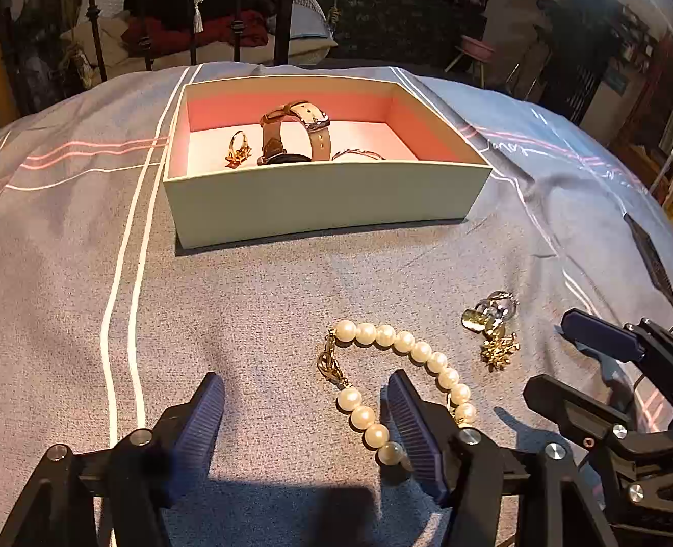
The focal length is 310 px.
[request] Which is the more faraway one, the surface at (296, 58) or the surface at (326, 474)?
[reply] surface at (296, 58)
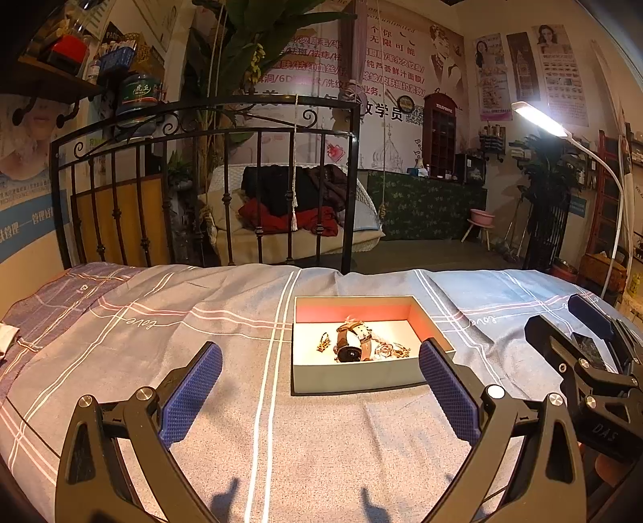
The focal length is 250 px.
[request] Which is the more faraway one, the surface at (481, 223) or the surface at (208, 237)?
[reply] surface at (481, 223)
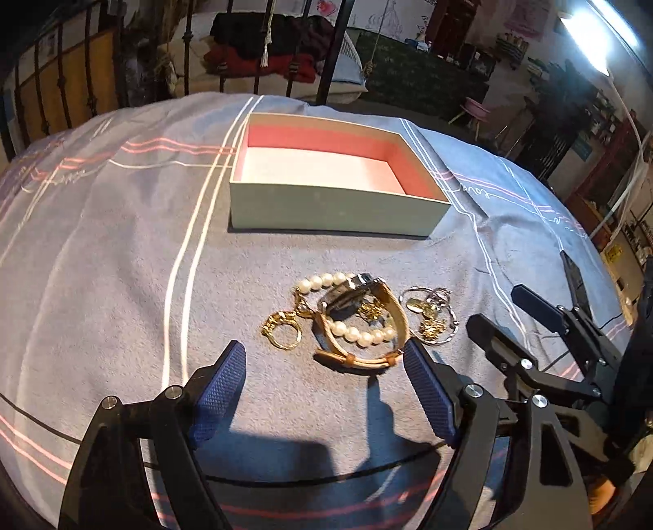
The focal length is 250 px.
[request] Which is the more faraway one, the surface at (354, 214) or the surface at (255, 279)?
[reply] surface at (354, 214)
